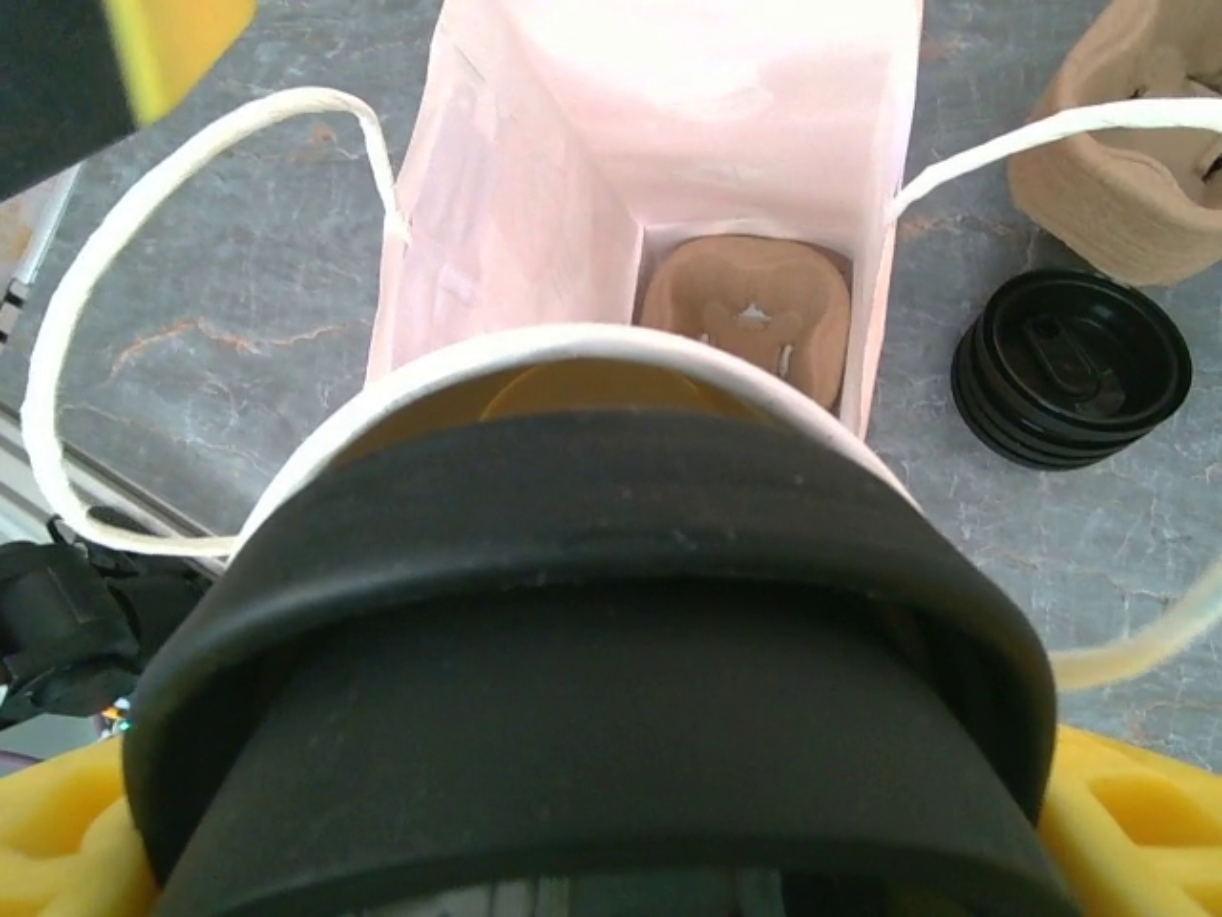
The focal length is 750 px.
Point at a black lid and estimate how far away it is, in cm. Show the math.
Location: (1072, 367)
Edges: (990, 446), (1142, 294)
Apparent size = √((1142 − 990)² + (446 − 294)²) = 215 px
Real size ≈ 9.6 cm
Distance from the camera = focal length × real size / apparent size = 750 × 9.6 / 215 = 33.5 cm
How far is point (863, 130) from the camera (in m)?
0.244
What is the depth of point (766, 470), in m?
0.062
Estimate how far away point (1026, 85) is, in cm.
39.9
